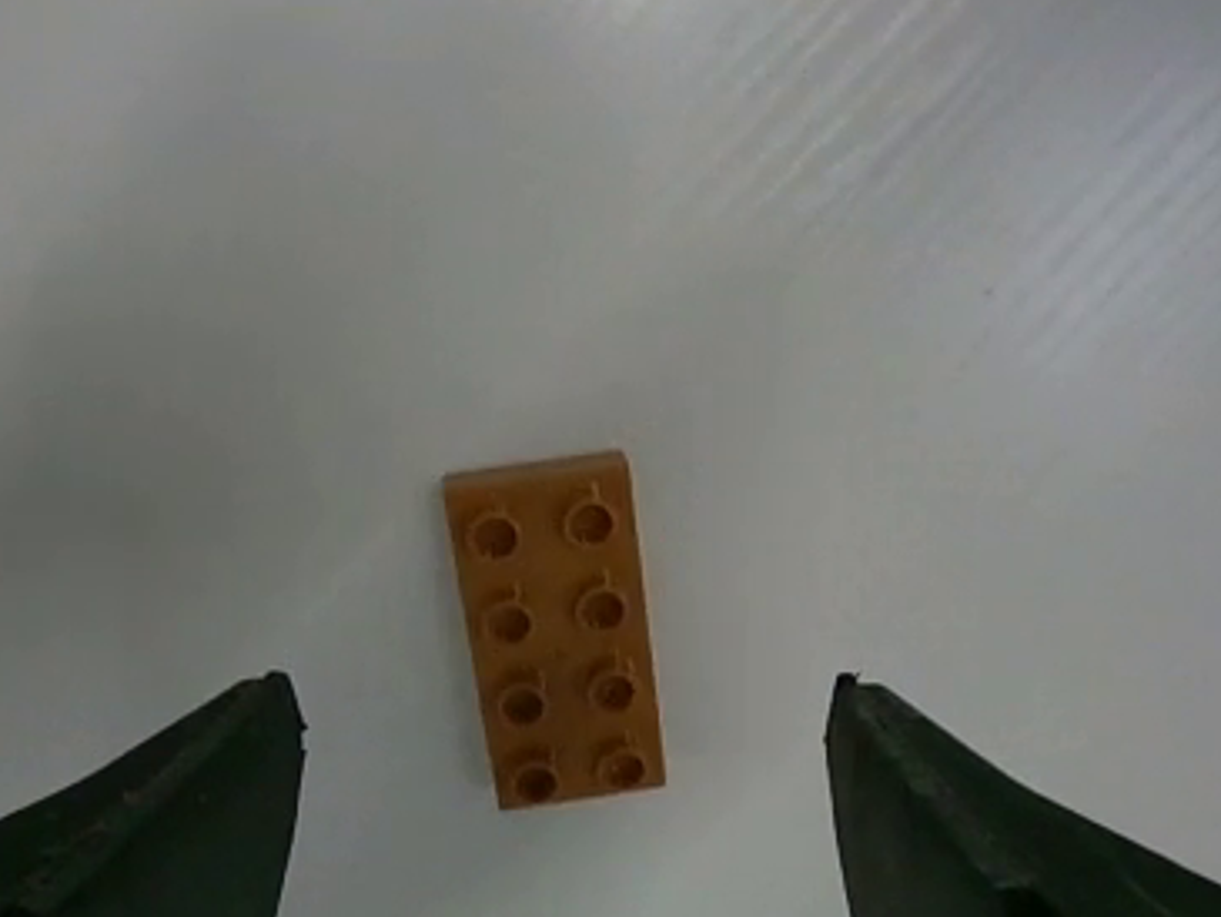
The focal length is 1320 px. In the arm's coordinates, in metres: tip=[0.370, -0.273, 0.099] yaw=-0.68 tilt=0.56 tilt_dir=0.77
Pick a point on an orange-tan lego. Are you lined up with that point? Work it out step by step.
Orange-tan lego: at (543, 533)
Spot straight below the gripper: (541, 514)
Error right in the picture: about 0.000 m
Error up in the picture: about -0.004 m
Picture right, in the arm's axes = (cos(yaw), sin(yaw)) = (cos(-0.68), sin(-0.68)) = (0.778, -0.629)
Picture up, in the arm's axes = (-sin(yaw), cos(yaw)) = (0.629, 0.778)
Move = error right * picture right + error up * picture up = 0.000 * (0.778, -0.629) + (-0.004) * (0.629, 0.778) = (-0.003, -0.003) m
Target = tip + move = (0.370, -0.273) + (-0.003, -0.003) = (0.367, -0.276) m
Length of the move = sqrt((-0.003)^2 + (-0.003)^2) = 0.004 m
Lined up (within 0.02 m)? 0.004 < 0.02, so yes
